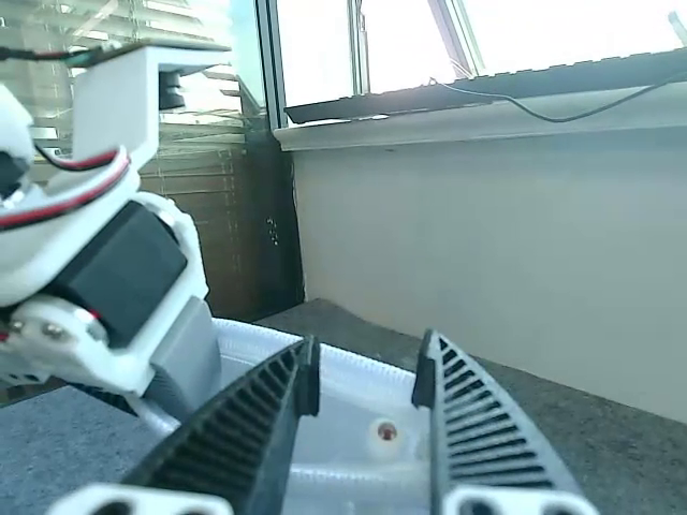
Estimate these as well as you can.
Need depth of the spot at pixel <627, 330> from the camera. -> 16.7 in
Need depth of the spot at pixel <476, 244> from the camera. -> 20.4 in
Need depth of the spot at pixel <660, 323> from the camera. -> 15.9 in
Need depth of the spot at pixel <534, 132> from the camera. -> 16.8 in
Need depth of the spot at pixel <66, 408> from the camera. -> 19.6 in
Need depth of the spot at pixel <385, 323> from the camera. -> 25.9 in
